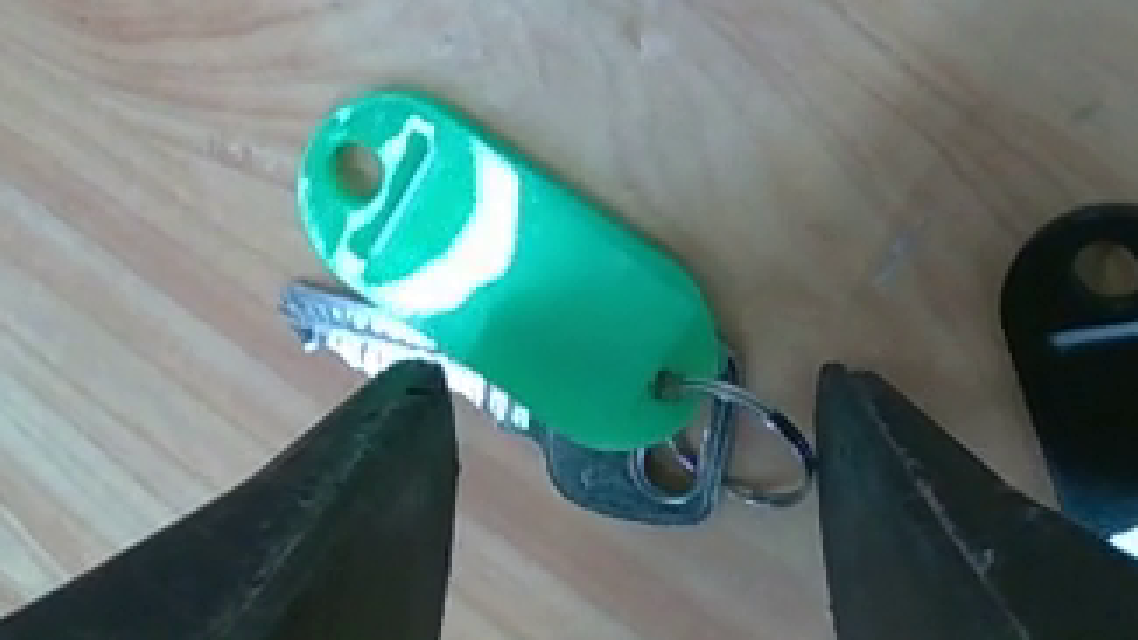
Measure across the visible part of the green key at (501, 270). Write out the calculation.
Real size: about 4.8 cm
Endpoints: (312, 143), (695, 401)
Size in the image = sqrt((695 - 312)^2 + (401 - 143)^2) = 462 px
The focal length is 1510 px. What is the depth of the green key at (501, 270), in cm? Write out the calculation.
Depth = focal length * real size / size in the image = 1510 * 4.8 / 462 = 15.7 cm
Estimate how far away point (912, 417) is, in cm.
12.5
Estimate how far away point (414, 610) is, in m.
0.123
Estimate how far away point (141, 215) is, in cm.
17.1
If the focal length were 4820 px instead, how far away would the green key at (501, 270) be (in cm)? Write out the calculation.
Depth = focal length * real size / size in the image = 4820 * 4.8 / 462 = 50.1 cm
